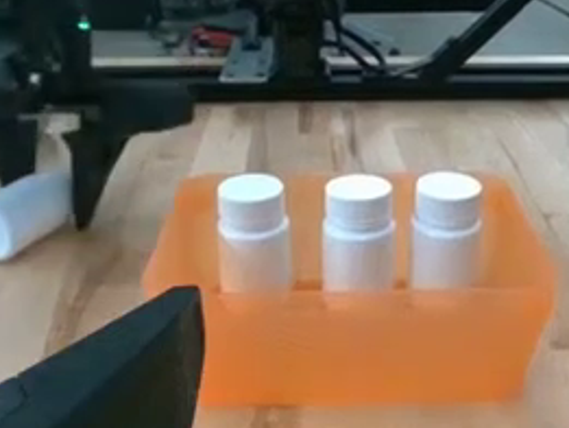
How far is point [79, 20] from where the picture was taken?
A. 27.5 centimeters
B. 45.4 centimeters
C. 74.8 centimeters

B

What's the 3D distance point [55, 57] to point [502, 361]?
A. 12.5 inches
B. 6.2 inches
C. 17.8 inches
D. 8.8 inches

A

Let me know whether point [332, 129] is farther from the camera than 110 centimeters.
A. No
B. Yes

A

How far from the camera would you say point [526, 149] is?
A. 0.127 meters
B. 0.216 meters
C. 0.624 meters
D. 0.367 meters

C

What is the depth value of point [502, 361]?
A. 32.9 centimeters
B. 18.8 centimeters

A

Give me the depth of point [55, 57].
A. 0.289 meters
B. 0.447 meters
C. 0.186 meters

B

